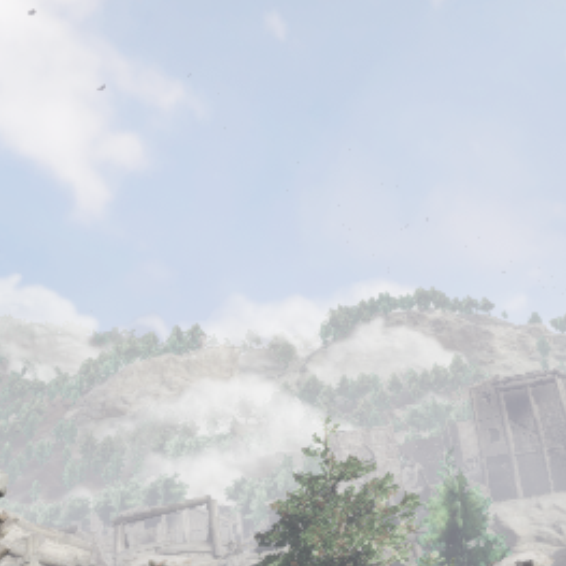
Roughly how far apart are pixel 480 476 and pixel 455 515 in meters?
32.0

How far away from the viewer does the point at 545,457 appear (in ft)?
164

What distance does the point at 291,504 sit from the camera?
16.6 m

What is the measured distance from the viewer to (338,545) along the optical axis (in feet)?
50.6

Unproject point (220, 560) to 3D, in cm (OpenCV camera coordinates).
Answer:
(-250, 1301, 3495)

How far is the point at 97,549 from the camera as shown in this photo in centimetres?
4896

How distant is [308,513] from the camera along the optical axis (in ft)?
54.1

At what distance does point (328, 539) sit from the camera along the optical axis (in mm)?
15678

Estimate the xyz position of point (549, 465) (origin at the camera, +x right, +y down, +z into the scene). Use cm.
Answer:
(2074, 1395, 5156)

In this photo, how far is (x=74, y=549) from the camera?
20690mm

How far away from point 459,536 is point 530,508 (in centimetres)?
2396

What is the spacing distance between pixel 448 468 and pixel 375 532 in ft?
35.8

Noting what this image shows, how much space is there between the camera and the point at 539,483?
51695 millimetres

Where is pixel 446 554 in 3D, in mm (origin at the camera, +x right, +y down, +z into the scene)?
(6028, 9539, 24782)

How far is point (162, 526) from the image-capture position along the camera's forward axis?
2211 inches
